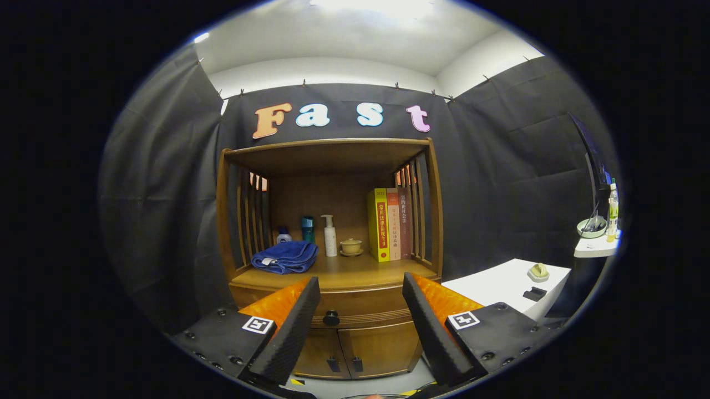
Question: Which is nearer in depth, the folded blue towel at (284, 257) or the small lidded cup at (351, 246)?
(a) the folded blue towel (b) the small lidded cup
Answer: a

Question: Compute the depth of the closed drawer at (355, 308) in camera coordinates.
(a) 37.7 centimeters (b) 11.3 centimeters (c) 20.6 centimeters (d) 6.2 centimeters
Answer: a

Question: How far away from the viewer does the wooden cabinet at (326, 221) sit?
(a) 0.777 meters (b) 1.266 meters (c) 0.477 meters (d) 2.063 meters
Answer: a

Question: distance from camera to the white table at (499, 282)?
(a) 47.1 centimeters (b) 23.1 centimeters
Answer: a

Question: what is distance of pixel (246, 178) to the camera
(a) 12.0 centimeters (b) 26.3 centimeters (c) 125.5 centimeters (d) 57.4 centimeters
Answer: d

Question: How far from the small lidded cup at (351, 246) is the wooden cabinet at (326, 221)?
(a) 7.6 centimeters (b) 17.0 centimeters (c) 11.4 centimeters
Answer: b

